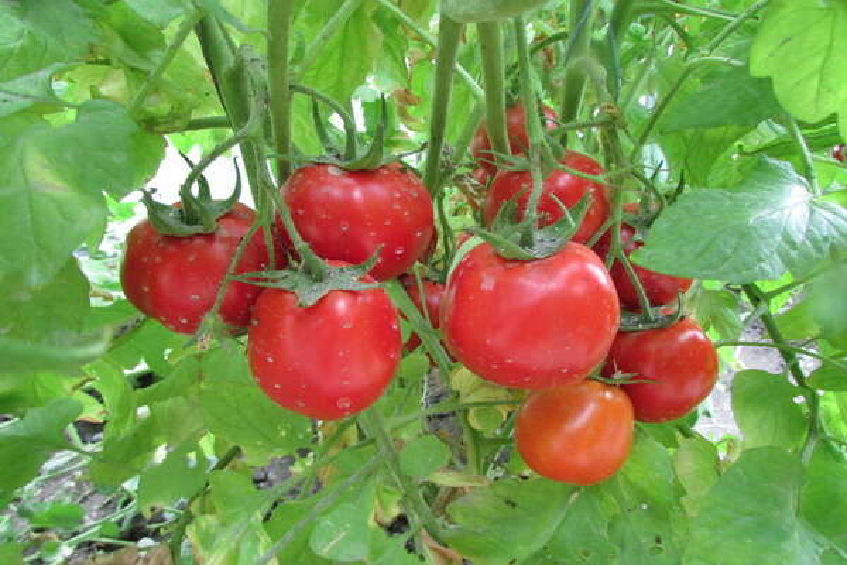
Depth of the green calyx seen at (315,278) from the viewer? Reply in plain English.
43.7 cm, roughly.
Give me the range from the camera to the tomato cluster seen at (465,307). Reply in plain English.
Around 44.3 cm.
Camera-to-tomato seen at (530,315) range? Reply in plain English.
Estimated at 43.1 cm.
